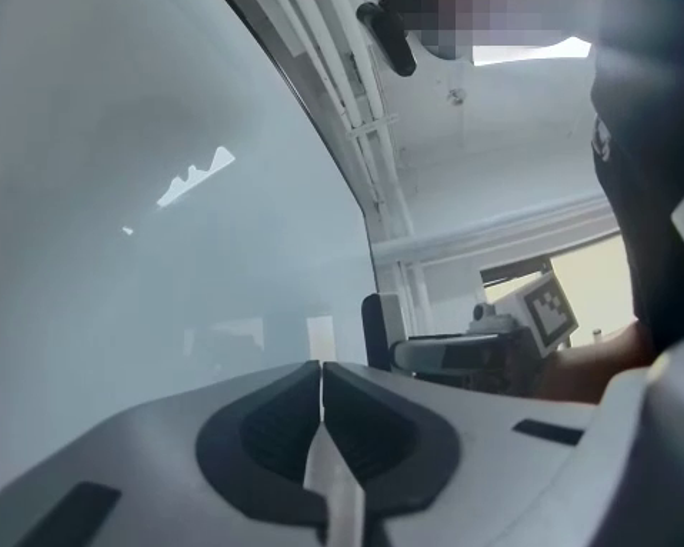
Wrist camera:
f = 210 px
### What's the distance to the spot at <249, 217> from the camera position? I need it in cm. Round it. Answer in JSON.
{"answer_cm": 15}

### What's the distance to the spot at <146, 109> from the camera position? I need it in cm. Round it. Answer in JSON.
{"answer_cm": 7}

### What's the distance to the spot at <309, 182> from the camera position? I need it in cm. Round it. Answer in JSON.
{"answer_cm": 29}

